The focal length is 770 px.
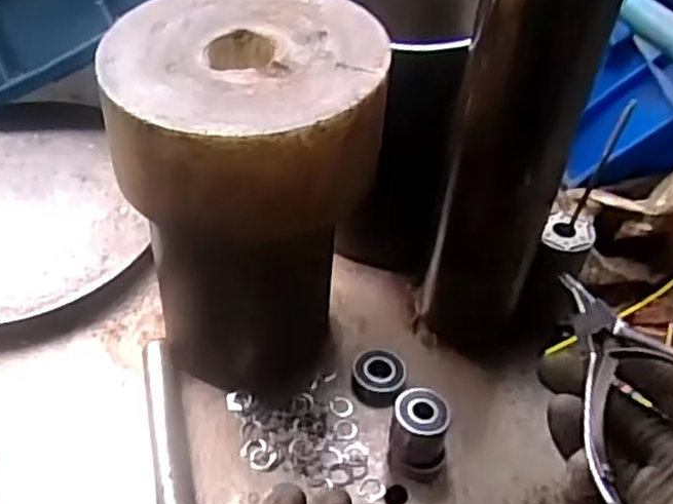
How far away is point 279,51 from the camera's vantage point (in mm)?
387

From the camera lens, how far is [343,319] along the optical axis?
0.543 metres

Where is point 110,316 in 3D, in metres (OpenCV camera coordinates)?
(-0.161, 0.046, 0.533)

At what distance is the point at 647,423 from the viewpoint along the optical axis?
0.410 meters

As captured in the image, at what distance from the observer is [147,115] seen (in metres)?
0.340

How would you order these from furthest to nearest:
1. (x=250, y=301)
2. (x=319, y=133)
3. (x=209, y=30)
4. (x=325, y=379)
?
1. (x=325, y=379)
2. (x=250, y=301)
3. (x=209, y=30)
4. (x=319, y=133)

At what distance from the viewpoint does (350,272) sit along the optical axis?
1.896 feet

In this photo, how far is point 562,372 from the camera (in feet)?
1.374

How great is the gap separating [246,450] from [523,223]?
214 mm

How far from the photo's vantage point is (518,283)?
0.508 metres

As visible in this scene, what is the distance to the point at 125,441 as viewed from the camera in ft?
1.533

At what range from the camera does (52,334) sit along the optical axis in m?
0.517

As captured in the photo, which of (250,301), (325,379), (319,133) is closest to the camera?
(319,133)

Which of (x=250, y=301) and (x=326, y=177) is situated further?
(x=250, y=301)

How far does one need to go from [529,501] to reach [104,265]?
318 mm

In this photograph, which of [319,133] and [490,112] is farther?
[490,112]

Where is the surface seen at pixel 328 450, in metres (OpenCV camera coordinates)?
(-0.006, 0.120, 0.472)

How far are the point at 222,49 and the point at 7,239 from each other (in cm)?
26.0

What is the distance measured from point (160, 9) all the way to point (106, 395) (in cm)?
24.8

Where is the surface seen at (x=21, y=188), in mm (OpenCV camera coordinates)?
(-256, -52, 595)

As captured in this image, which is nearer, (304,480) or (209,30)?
(209,30)

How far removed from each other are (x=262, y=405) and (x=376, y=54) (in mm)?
231

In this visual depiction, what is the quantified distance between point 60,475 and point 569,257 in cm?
35.0
